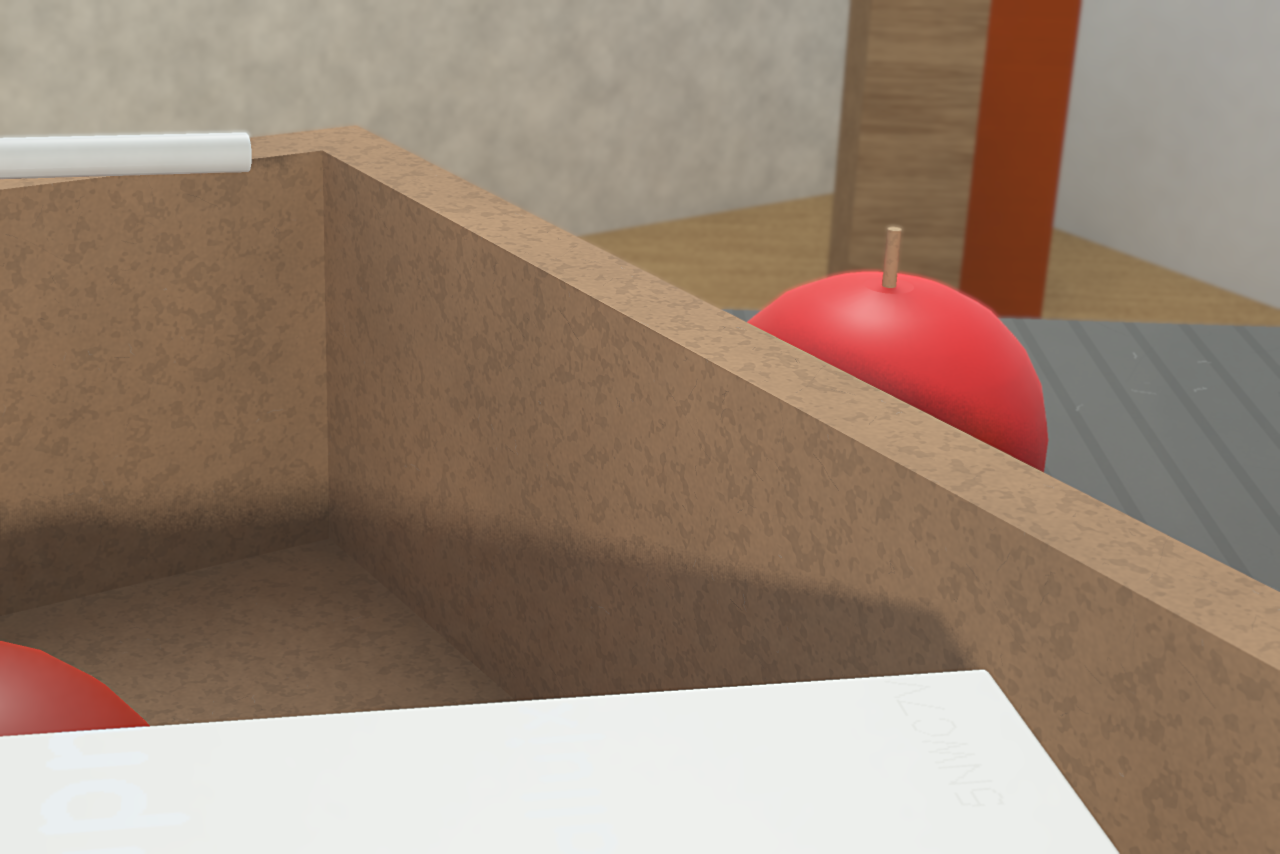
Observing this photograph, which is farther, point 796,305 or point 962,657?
point 796,305

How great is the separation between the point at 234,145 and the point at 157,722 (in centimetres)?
9.9

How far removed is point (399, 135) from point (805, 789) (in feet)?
10.612

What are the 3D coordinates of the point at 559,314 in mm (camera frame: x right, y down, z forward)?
(-11, -16, 278)

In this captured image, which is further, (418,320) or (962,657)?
(418,320)

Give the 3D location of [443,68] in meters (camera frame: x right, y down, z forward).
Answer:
(-0.329, -0.600, 3.339)

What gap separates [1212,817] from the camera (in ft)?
0.634

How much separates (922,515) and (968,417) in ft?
0.352

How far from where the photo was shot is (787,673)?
248 mm

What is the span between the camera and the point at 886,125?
2.518m

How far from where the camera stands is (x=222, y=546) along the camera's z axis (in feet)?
1.143

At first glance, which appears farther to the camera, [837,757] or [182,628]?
[182,628]

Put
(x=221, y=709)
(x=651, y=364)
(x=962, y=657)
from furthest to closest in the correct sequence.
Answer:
(x=221, y=709), (x=651, y=364), (x=962, y=657)

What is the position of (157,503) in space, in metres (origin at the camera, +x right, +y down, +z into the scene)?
(-0.082, 0.013, 0.338)

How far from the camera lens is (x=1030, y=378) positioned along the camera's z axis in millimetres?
339

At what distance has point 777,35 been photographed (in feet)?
12.269

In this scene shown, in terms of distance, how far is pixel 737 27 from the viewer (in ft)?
12.064

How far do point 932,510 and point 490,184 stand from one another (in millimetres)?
3297

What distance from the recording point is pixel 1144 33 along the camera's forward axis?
139.46 inches

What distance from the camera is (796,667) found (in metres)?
0.246

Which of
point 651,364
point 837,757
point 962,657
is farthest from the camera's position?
point 651,364

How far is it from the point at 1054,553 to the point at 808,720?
4.0cm

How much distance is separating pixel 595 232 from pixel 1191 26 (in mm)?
1108
